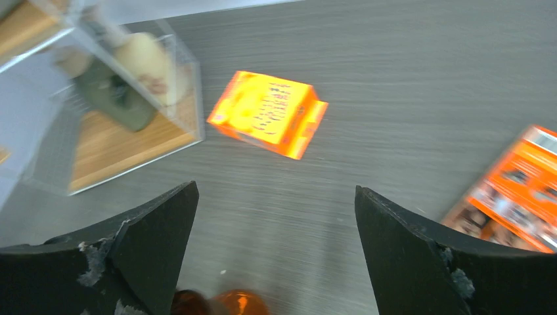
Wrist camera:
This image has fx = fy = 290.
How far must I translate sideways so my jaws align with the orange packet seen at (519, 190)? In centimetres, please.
24.7 centimetres to the right
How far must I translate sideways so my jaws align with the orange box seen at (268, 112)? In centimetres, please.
1.5 centimetres to the left
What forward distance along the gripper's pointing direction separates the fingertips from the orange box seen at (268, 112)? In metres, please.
0.235 metres
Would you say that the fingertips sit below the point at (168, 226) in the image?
no
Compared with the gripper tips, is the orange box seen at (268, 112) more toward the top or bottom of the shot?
top
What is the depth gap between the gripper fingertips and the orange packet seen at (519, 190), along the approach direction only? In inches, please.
3.0 inches
